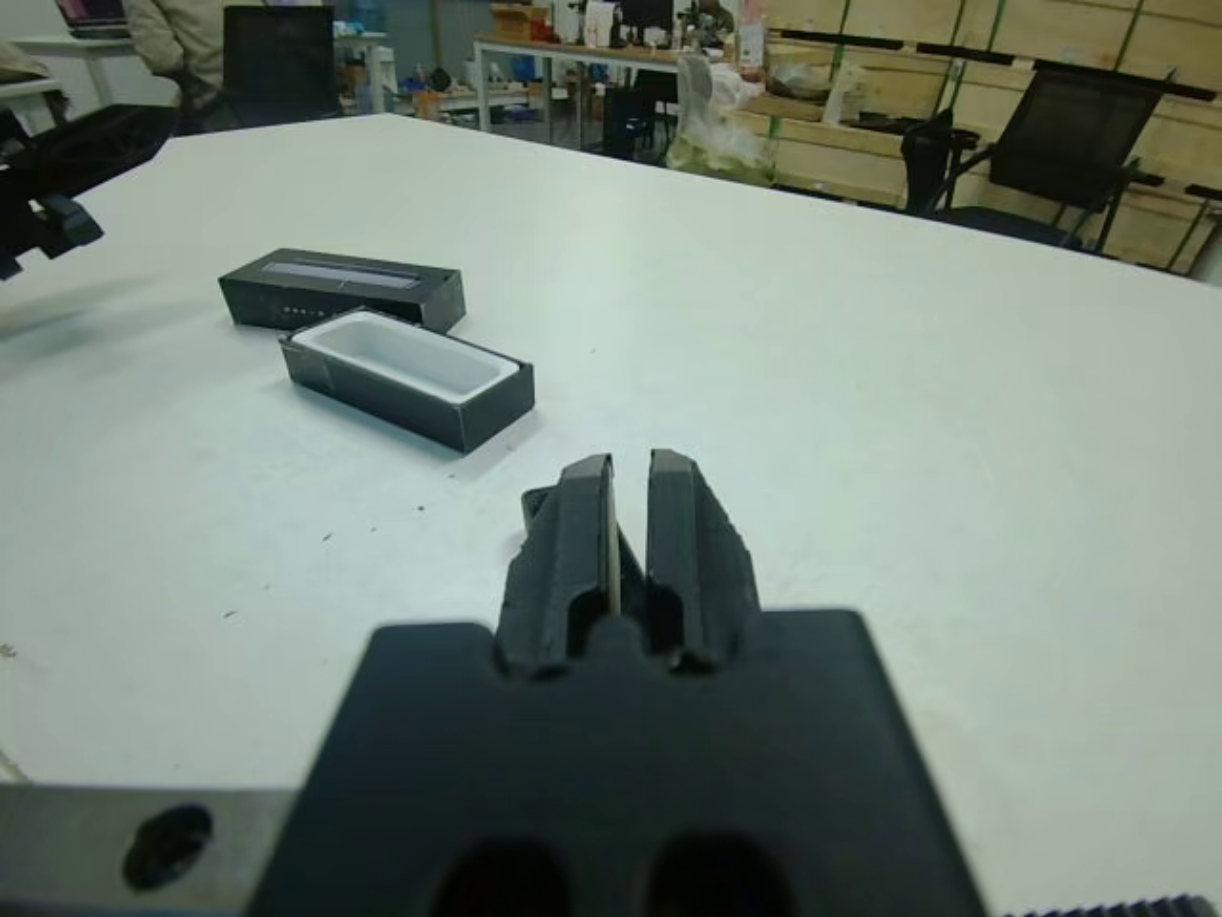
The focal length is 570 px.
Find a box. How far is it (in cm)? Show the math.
Position in the image: (287, 291)
Opposite edges: (222, 288), (460, 291)
Size in the image = √((460 - 222)² + (291 - 288)²) = 238 px
True size ≈ 12.2 cm
Distance = focal length · true size / size in the image = 570 · 12.2 / 238 = 29.2 cm
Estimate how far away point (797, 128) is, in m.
2.352
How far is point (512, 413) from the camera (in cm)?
25.2
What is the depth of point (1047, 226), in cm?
182.8
